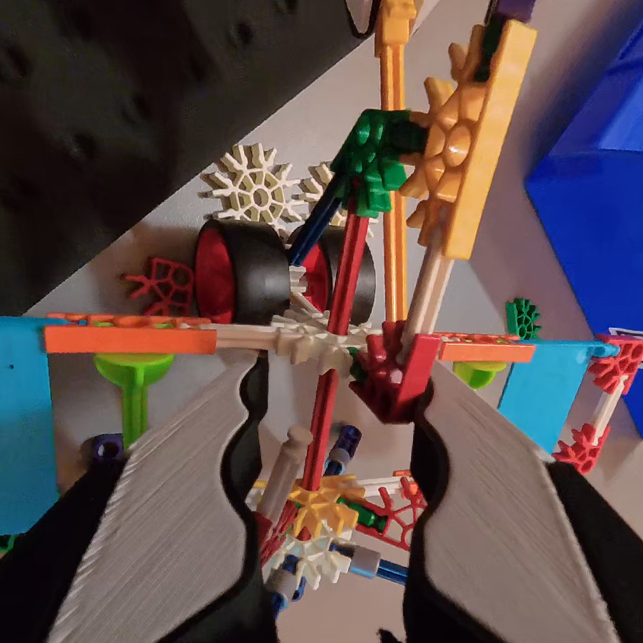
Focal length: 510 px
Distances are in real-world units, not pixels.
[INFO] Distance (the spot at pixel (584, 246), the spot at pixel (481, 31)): 232 mm
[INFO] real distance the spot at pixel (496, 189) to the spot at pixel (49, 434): 246 mm
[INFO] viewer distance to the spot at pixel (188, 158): 179 mm
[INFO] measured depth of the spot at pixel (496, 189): 284 mm
